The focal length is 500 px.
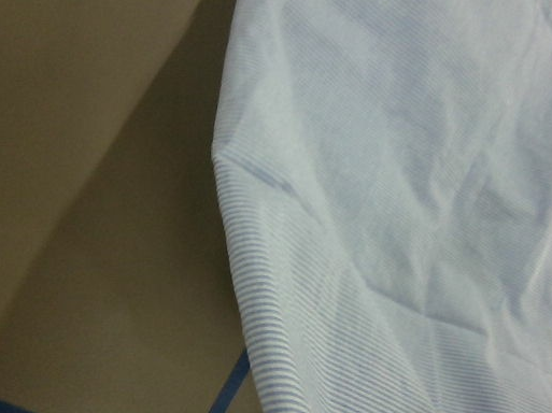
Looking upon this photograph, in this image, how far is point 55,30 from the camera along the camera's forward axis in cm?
25.3

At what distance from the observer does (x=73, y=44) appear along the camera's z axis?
257 millimetres

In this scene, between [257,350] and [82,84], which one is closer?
[257,350]

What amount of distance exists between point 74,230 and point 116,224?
2.1 centimetres

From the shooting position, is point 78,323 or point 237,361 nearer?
point 78,323

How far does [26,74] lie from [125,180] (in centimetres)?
7.0

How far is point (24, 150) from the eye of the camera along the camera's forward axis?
245mm

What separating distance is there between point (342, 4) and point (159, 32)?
110 millimetres

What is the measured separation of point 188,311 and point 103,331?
47 mm

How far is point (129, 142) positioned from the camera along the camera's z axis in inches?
10.57

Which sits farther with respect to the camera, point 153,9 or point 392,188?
point 392,188

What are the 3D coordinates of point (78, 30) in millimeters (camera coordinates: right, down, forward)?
(-102, -91, 258)

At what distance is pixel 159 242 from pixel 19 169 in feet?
0.260

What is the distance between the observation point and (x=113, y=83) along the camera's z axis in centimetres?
26.7

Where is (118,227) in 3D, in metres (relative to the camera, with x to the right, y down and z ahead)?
(-0.084, 0.011, 0.264)

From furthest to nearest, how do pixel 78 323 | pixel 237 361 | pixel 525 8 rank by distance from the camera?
pixel 525 8 → pixel 237 361 → pixel 78 323

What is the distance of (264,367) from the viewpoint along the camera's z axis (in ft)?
0.605

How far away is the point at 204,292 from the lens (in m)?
0.286

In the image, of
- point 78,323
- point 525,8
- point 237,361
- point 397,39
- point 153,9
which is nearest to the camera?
point 78,323

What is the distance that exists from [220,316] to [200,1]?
0.180 metres

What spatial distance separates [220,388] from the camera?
0.960ft

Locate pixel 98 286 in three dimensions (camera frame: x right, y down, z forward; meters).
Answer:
(-0.094, 0.042, 0.259)

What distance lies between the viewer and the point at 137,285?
0.882ft
